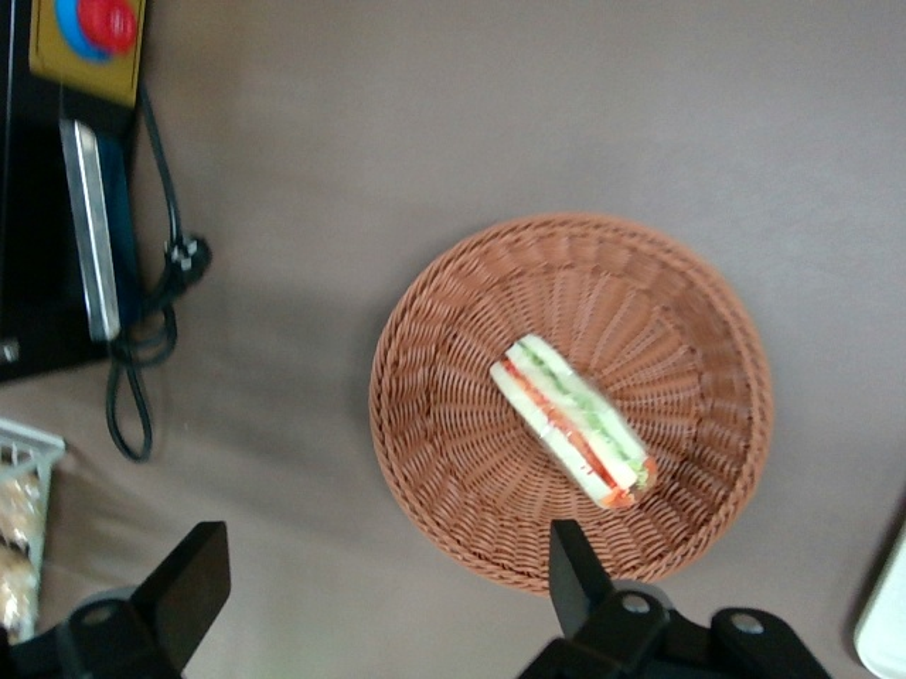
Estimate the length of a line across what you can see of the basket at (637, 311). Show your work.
Actual size ≈ 29.1 cm
Opposite edges: (371, 424), (769, 377)
Apparent size = √((769 - 371)² + (424 - 377)²) = 401 px
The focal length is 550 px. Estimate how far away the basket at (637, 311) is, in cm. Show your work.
Distance from the camera = focal length × actual size / apparent size = 550 × 29.1 / 401 = 39.9 cm
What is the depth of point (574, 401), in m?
0.377
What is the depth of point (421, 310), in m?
0.416
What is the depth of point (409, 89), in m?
0.438
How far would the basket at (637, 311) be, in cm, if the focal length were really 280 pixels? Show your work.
Distance from the camera = focal length × actual size / apparent size = 280 × 29.1 / 401 = 20.3 cm
